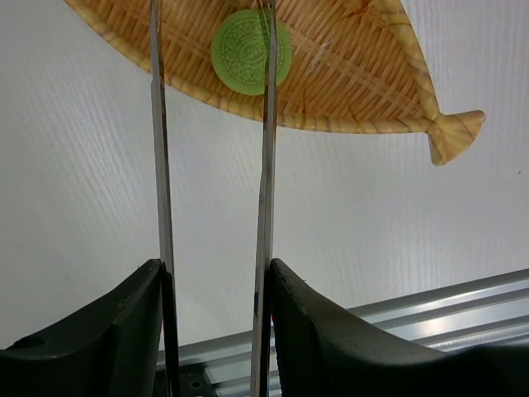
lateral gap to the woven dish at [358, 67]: 78 mm right
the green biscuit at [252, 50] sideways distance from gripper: 19 mm right
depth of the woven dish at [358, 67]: 214 mm
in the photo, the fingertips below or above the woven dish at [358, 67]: below
